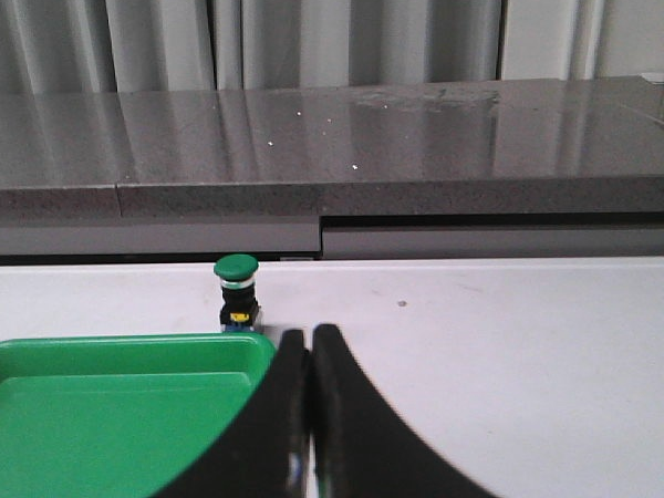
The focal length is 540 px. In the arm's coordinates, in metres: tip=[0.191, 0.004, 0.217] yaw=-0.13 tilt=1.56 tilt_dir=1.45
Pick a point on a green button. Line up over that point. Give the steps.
Green button: pixel (239, 266)
Spot straight below the gripper: below the image
Offset right in the image ≈ -0.071 m
Offset up in the image ≈ 0.317 m
Image right, in the arm's axes = (cos(yaw), sin(yaw)) = (cos(-0.13), sin(-0.13)) = (0.992, -0.130)
Image up, in the arm's axes = (-sin(yaw), cos(yaw)) = (0.130, 0.992)
Move = offset right × image right + offset up × image up = -0.071 × (0.992, -0.130) + 0.317 × (0.130, 0.992) = (-0.029, 0.324) m
Goal = tip + move = (0.191, 0.004) + (-0.029, 0.324) = (0.162, 0.328) m
Length of the move = √((-0.029)² + 0.324²) = 0.325 m
Lined up already (within 0.02 m)? 0.325 ≥ 0.02, so no
